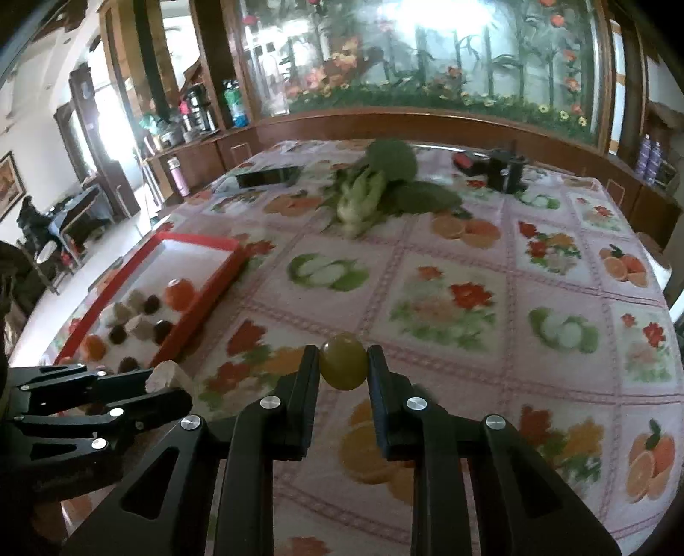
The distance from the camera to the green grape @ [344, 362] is 4.3 inches.
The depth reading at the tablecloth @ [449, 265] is 9.4 inches.
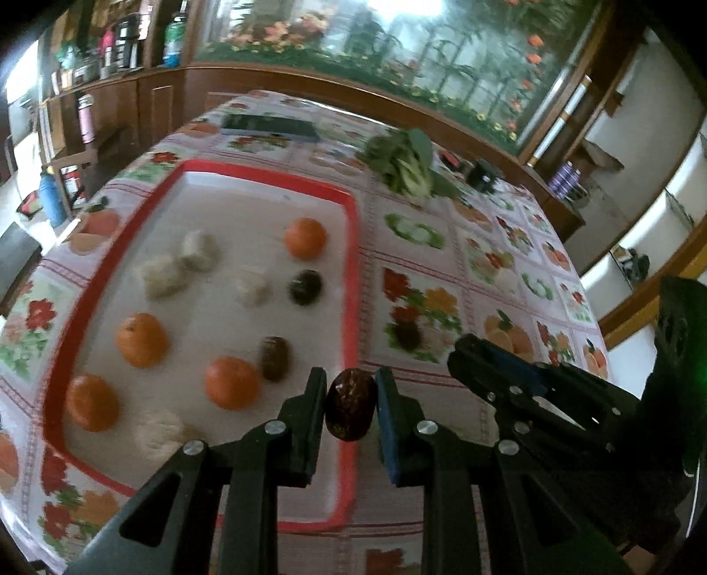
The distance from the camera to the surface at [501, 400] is 4.3 inches.
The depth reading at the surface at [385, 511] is 5.6 inches.
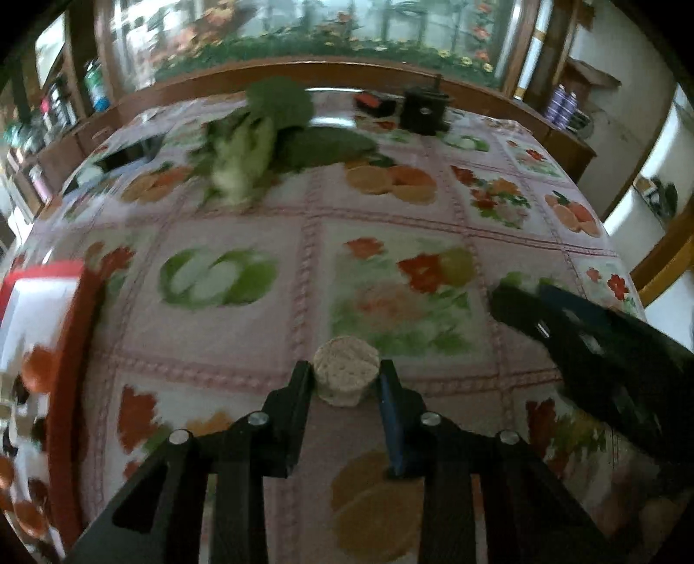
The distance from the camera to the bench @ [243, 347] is 5.2 inches.
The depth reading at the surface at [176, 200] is 7.5 inches.
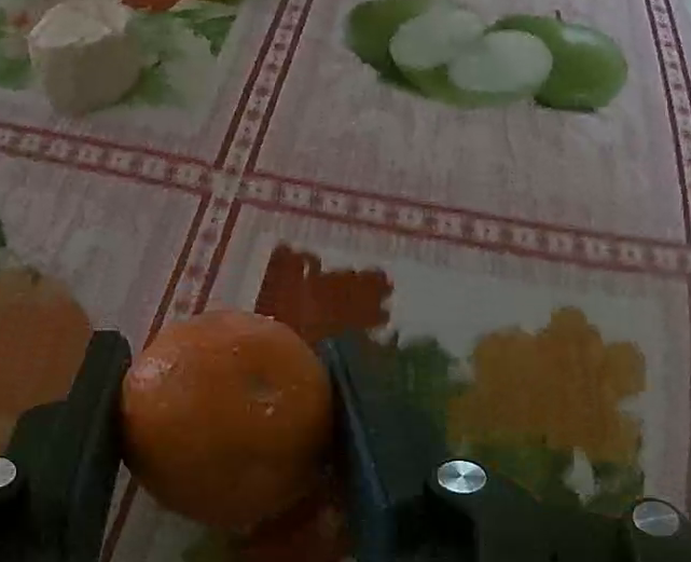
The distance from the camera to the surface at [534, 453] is 5.1 inches.
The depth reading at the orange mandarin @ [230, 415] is 3.7 inches.
